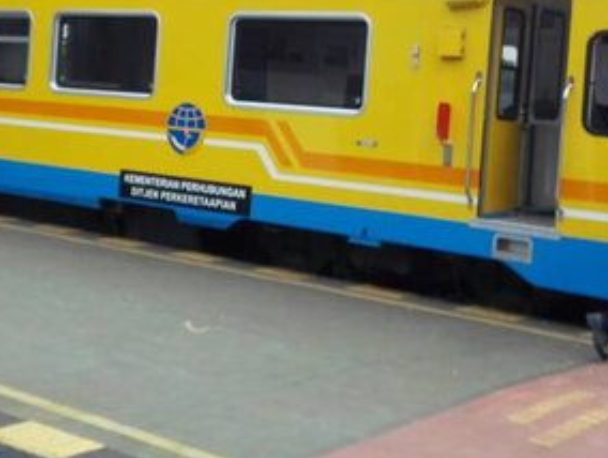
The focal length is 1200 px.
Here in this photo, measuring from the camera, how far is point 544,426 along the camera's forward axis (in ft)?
19.4

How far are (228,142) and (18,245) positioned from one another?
6.69 feet

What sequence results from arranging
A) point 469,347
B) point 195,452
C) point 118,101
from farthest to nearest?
point 118,101 > point 469,347 > point 195,452

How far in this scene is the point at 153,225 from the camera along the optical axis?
11091 mm

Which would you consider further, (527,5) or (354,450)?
(527,5)

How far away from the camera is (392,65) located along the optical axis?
8.98 metres

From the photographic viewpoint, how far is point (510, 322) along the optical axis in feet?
27.6

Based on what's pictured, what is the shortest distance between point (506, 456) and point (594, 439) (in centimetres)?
57

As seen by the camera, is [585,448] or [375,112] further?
[375,112]

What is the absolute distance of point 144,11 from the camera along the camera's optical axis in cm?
1042

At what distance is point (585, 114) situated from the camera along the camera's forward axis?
26.7 feet

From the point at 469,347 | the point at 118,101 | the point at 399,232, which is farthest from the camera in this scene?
the point at 118,101

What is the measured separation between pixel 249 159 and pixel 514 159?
2.16 m

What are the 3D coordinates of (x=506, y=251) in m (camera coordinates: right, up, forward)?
(1.40, -0.15, 8.52)

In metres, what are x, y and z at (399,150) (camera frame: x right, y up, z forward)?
(0.71, 0.59, 8.96)

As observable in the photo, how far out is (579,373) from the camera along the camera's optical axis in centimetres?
706

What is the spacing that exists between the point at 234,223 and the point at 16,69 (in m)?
3.02

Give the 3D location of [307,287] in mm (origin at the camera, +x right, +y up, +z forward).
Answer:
(19, -438, 9116)

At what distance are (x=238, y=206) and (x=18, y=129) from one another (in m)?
2.90

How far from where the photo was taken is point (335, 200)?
30.6ft

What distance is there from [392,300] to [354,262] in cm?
95

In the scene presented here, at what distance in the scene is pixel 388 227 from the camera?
29.7 feet

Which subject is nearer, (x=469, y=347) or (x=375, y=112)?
(x=469, y=347)
